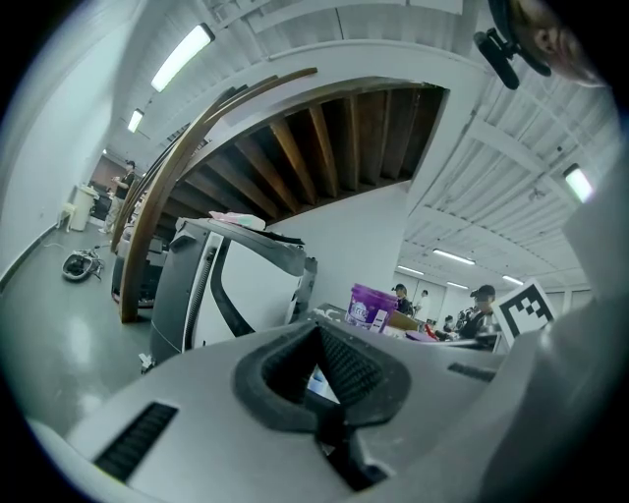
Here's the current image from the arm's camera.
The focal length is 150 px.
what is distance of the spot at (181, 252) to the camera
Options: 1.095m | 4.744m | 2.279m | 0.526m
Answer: 0.526m
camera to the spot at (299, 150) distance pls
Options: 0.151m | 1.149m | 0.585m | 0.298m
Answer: 1.149m
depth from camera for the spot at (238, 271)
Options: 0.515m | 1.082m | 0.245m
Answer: 0.515m
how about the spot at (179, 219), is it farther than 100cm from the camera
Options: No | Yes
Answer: No
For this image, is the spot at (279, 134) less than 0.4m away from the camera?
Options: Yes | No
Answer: No
